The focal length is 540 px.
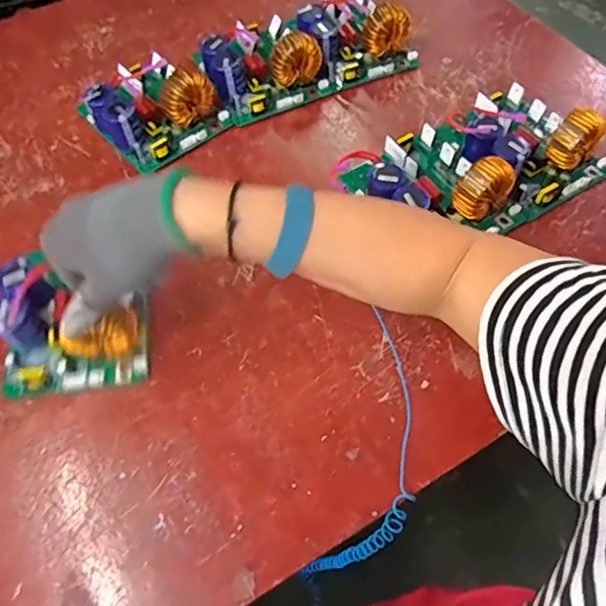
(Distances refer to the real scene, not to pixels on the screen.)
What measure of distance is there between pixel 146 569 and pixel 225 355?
6.75 inches

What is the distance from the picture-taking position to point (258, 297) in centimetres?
49.4

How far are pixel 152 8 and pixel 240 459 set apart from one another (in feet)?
2.11

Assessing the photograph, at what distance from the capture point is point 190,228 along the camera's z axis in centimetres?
33.0

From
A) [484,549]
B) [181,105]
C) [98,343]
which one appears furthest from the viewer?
[484,549]

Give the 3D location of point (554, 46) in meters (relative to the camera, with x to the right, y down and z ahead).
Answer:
(0.310, -0.315, 0.665)

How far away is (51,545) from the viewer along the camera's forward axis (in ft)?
1.28

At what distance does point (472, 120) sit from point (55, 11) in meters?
0.59

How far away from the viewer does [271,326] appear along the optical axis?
47.8 cm

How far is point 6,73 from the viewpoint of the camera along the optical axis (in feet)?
2.24

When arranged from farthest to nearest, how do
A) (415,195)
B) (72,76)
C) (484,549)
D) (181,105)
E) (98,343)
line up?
1. (484,549)
2. (72,76)
3. (181,105)
4. (415,195)
5. (98,343)

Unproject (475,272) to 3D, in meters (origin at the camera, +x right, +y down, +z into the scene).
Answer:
(0.113, -0.020, 0.357)

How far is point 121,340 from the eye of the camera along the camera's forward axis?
441mm

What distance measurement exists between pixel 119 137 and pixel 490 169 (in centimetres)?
38.5

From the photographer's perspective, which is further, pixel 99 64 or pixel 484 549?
pixel 484 549

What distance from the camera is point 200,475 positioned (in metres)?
0.41

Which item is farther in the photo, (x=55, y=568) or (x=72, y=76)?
(x=72, y=76)

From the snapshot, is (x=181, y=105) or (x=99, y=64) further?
(x=99, y=64)

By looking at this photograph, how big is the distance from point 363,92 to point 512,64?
189 millimetres

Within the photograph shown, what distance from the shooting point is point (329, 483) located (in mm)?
407

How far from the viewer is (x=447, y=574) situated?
104.4 centimetres

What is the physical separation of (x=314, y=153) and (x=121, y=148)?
21.1 centimetres

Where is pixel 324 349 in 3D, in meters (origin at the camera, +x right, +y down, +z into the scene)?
(0.018, 0.040, 0.467)
